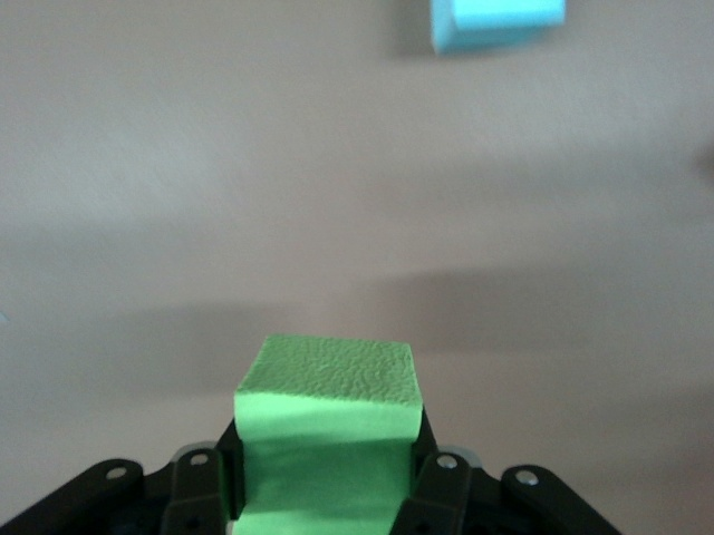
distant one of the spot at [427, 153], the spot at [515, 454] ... the spot at [515, 454]
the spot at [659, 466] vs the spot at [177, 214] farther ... the spot at [659, 466]
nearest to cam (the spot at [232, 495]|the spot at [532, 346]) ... the spot at [232, 495]
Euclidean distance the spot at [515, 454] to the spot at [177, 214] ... 0.321 m
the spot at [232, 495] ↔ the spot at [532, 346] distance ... 0.268 m
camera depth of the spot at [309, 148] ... 0.294 m
